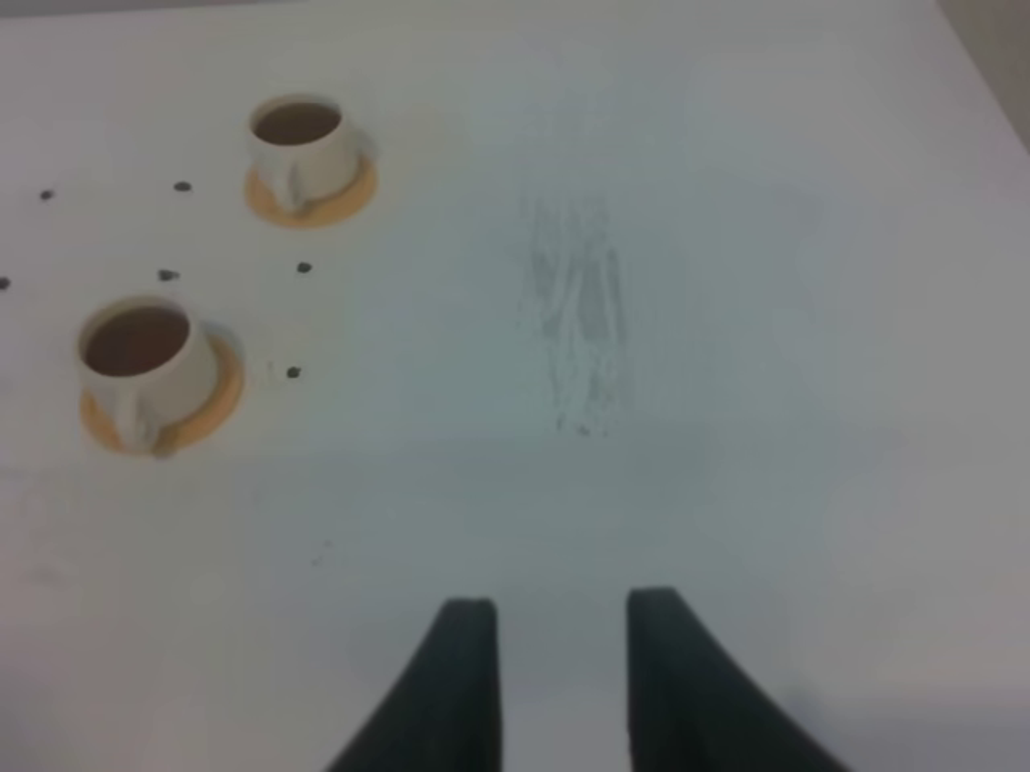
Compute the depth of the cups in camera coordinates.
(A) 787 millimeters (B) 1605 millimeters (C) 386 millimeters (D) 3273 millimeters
(C) 386 millimeters

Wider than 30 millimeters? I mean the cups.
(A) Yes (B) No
(A) Yes

